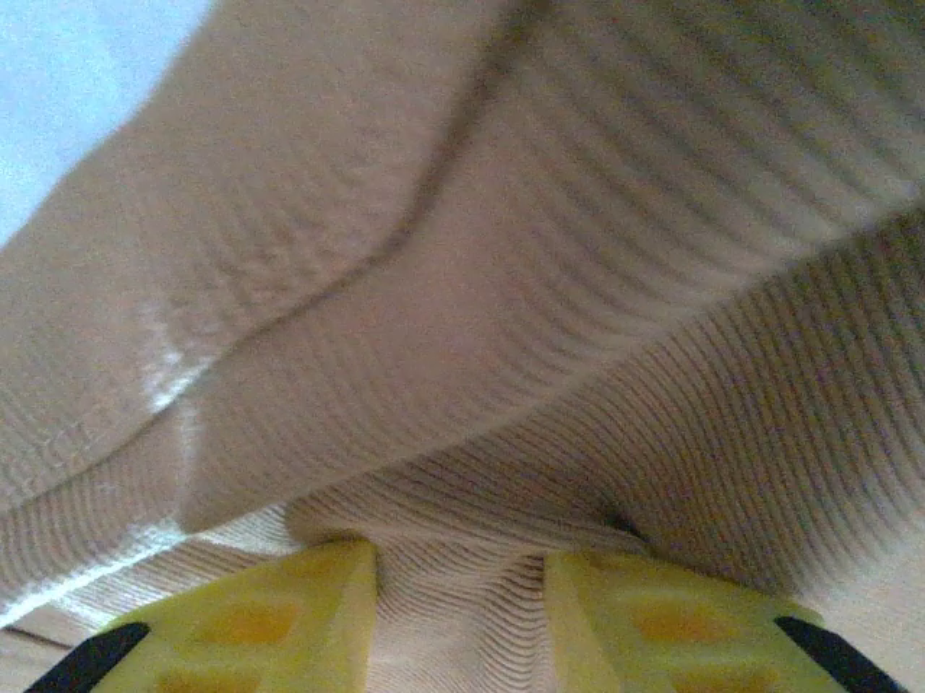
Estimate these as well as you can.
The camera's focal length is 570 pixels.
Need to align with the cloth located at (483, 285): what's my horizontal and vertical correction?
=> 2 mm to the right, 51 mm up
How far from the camera would you say the cloth located at (483, 285) is?
=> around 63 mm
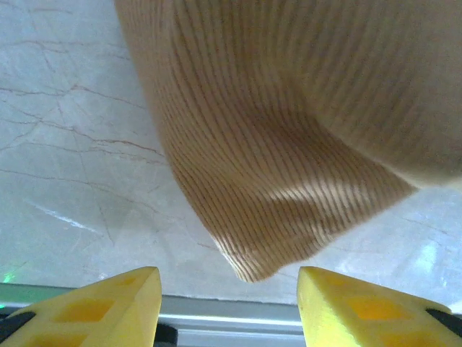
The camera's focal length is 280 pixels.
Need to align with the ribbed cloth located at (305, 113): what's my horizontal and vertical correction?
=> 18 mm to the right, 55 mm up
How far from the camera would you say the ribbed cloth is?
=> around 68 mm
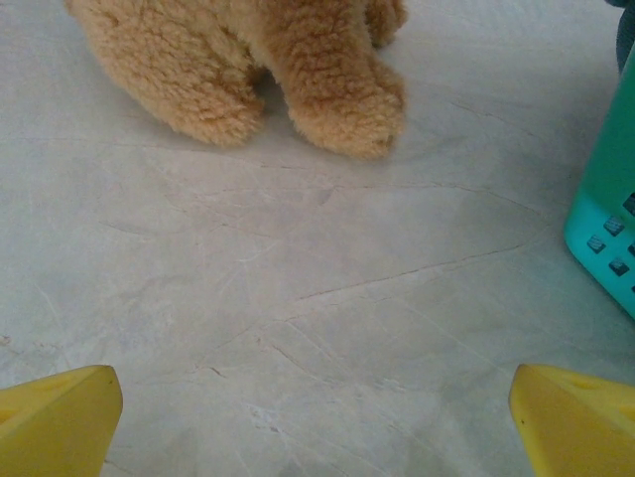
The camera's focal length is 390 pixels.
Need to align with the basket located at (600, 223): what's my horizontal and vertical correction?
=> 104 mm to the right, 16 mm up
How far from the camera would you say the basket is?
=> around 140 mm
